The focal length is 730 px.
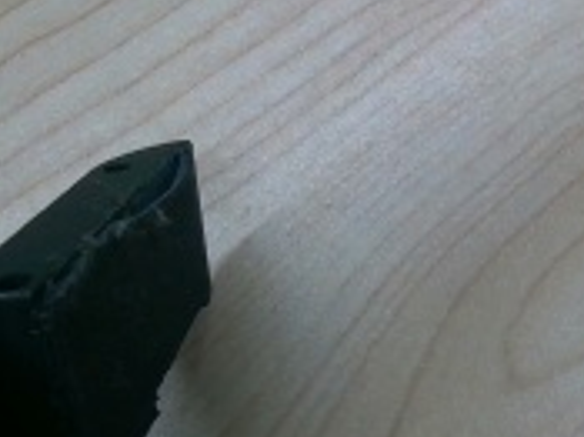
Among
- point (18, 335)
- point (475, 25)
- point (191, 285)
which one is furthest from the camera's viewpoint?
point (475, 25)

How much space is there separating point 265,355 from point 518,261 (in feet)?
0.124

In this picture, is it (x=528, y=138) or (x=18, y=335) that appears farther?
(x=528, y=138)

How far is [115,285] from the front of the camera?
76mm

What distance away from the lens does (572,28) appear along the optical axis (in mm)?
114

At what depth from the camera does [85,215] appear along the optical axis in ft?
0.256

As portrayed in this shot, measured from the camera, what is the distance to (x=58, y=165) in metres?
0.120

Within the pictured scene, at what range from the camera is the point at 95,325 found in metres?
0.073

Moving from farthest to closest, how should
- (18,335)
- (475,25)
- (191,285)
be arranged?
1. (475,25)
2. (191,285)
3. (18,335)

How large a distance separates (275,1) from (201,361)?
6.2 cm

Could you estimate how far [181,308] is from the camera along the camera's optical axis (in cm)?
9.0

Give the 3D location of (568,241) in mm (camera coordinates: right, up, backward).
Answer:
(40, -3, -100)

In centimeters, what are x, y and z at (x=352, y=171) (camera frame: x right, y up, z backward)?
(0.9, 0.7, -11.1)

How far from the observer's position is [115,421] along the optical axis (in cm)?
7.6

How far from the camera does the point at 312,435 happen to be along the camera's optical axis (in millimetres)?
97

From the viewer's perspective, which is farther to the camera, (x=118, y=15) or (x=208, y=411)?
(x=118, y=15)

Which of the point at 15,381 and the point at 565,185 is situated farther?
the point at 565,185

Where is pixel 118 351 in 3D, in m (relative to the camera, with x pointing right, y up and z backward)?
(-0.017, -0.013, -0.077)

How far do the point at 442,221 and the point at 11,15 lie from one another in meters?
0.082

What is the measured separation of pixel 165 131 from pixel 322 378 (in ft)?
0.153

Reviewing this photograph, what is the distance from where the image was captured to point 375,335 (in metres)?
0.100
